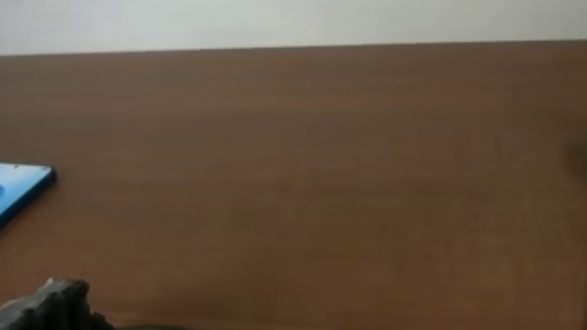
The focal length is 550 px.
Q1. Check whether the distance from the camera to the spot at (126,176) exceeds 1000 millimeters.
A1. Nope

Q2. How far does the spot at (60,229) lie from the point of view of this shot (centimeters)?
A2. That's 41.4 centimeters.

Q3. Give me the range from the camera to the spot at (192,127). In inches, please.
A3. Its depth is about 20.1 inches.

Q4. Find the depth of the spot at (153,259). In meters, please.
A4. Somewhere near 0.374 meters.

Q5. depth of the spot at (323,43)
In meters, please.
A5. The depth is 0.630 meters.

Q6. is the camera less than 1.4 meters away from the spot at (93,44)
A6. Yep

